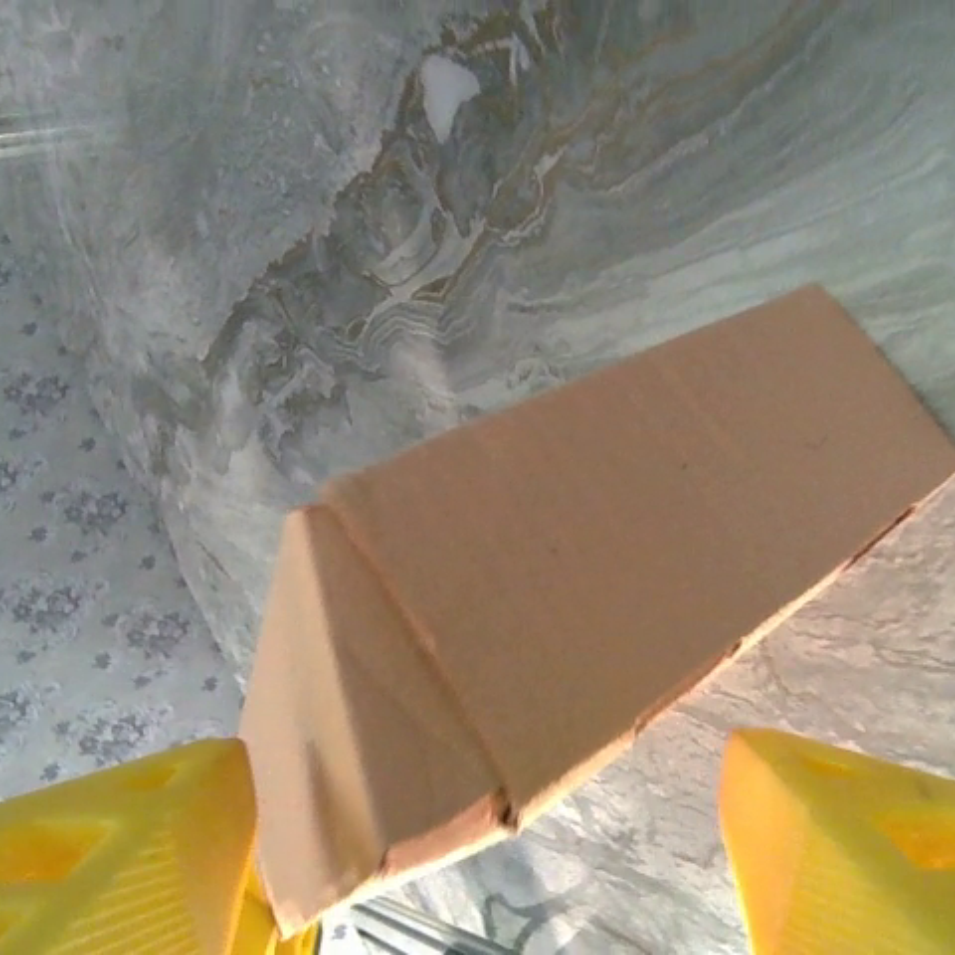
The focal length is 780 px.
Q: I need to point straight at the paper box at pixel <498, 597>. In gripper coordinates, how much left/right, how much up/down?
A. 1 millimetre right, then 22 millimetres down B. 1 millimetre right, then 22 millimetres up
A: B.
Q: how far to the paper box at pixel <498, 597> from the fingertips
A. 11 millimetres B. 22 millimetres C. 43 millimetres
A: B.
